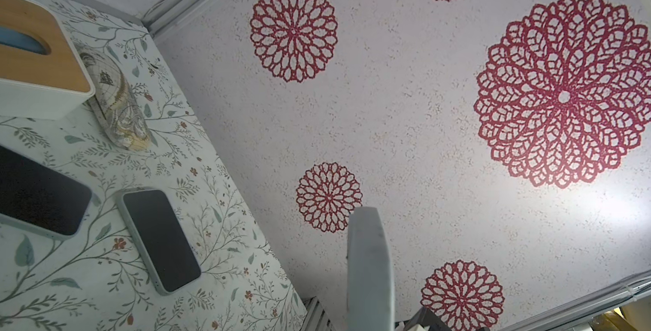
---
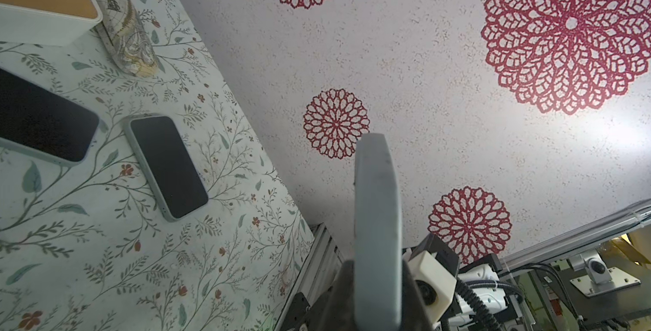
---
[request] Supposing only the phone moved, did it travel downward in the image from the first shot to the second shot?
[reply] no
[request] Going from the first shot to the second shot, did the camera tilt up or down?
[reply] down
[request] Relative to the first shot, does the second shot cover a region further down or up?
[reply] down
